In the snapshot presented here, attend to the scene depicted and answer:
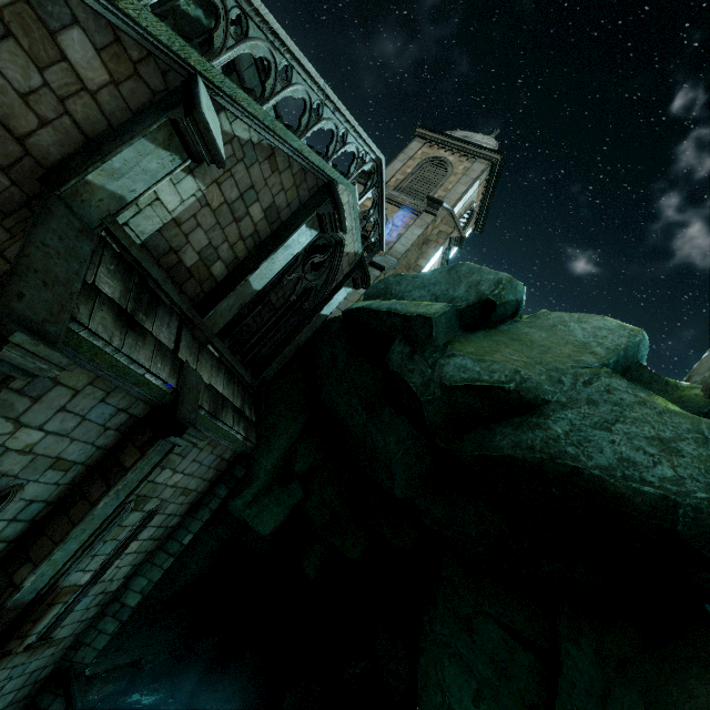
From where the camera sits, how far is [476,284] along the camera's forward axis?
755cm

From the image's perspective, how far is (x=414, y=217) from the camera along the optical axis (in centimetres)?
1753

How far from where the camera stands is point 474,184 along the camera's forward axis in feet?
63.6

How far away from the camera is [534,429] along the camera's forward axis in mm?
5859

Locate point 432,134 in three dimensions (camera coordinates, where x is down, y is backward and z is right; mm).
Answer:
(-13133, -21172, 4598)

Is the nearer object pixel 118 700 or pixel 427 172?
pixel 118 700

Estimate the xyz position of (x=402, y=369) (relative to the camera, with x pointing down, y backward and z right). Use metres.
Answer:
(0.32, -7.54, 1.00)

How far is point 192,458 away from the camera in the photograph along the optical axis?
805 cm

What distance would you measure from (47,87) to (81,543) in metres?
6.30

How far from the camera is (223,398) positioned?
802 cm

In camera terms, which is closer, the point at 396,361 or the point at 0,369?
the point at 0,369

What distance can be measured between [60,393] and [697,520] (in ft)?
26.5

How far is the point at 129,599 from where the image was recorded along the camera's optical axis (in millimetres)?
8500

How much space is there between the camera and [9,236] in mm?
3854

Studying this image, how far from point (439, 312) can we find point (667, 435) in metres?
3.98

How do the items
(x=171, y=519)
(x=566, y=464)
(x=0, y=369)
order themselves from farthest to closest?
(x=171, y=519)
(x=566, y=464)
(x=0, y=369)

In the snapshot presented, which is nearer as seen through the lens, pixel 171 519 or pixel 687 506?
pixel 687 506

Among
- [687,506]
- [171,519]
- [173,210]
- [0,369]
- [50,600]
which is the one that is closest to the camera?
[0,369]

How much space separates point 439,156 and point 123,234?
2014 cm

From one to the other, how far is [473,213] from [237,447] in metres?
19.9

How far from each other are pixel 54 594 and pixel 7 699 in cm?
269

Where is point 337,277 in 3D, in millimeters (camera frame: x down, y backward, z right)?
(-2382, -10969, -531)

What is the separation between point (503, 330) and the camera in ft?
24.4
